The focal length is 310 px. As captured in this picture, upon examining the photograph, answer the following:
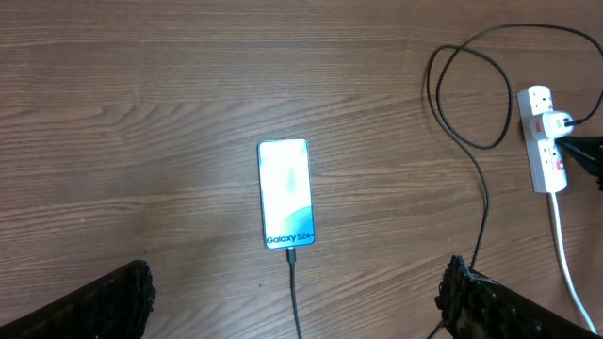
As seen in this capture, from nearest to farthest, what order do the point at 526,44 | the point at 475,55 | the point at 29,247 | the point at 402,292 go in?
1. the point at 29,247
2. the point at 402,292
3. the point at 475,55
4. the point at 526,44

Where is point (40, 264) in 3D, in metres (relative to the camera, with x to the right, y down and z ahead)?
(-0.319, 0.115, 0.370)

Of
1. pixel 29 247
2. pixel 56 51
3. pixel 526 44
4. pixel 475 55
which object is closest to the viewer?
pixel 29 247

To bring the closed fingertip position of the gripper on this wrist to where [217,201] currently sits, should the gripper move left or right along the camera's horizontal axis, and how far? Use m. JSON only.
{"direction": "left", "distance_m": 0.119}

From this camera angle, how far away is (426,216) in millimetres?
525

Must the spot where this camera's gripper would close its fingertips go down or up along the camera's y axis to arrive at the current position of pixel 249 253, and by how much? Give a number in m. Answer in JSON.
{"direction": "down", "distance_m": 0.086}

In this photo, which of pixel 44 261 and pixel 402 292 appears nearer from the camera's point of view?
pixel 44 261

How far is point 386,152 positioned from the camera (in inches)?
20.24

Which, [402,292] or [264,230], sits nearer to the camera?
[264,230]

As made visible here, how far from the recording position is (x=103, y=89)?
404 mm

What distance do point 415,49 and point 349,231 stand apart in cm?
34.5

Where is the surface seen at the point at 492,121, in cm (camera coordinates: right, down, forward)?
(36.4, -9.2, 58.3)

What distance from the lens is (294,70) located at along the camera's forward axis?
1.575 ft

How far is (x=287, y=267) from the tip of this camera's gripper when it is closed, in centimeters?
37.5

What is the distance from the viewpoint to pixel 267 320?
17.27 inches

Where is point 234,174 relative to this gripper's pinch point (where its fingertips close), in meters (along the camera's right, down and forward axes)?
(-0.097, -0.027, 0.346)

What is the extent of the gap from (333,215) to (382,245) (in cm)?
10.0

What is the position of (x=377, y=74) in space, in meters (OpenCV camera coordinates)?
(0.128, -0.162, 0.521)

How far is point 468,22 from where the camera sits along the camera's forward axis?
0.587 metres

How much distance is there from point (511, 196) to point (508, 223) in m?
0.052

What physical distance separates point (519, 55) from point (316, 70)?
17.51 inches

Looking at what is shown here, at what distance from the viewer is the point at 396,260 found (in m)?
0.503

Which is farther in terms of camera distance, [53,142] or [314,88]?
[314,88]

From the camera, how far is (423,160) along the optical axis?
20.98 inches

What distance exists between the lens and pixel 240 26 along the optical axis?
0.462 meters

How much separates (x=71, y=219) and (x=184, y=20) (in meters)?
0.310

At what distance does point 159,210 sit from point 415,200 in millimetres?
400
